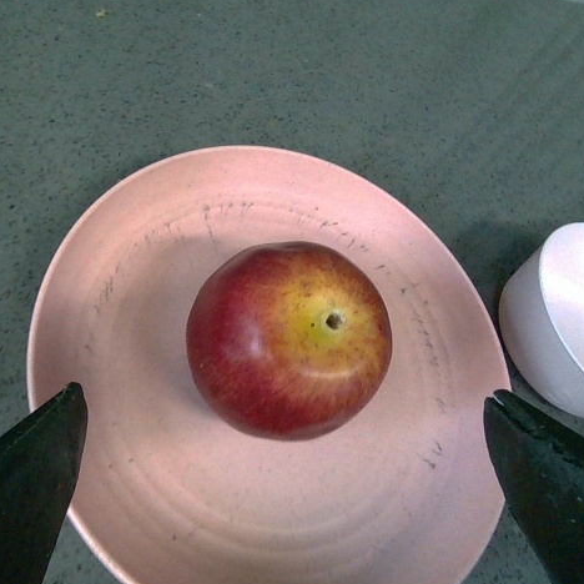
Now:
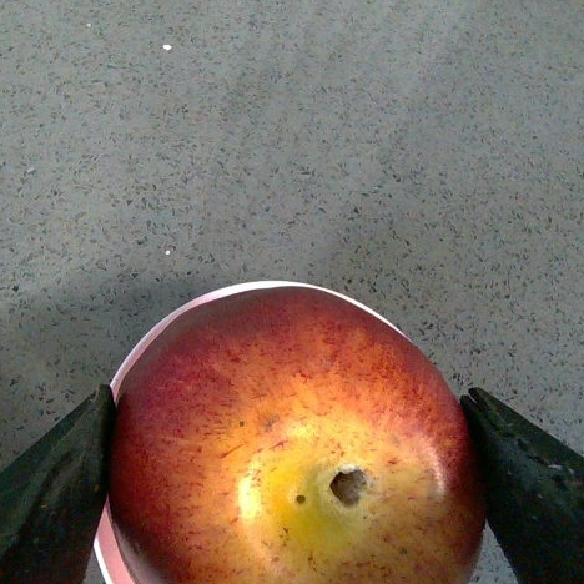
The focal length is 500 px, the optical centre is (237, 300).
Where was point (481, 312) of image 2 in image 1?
out of view
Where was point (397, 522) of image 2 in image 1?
moved
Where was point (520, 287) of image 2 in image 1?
out of view
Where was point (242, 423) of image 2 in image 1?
moved
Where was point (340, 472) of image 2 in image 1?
moved
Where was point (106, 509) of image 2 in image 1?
on the gripper
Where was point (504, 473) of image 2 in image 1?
on the gripper
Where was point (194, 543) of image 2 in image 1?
moved
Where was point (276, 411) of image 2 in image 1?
moved
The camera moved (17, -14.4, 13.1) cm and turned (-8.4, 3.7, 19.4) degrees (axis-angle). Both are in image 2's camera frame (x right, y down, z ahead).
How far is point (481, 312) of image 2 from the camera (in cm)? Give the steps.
Match in image 1: out of view, so can't triangulate
Estimated depth ~ 23.3 cm
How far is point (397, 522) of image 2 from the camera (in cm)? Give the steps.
Match in image 1: it moved, so can't triangulate
Estimated depth ~ 7.8 cm
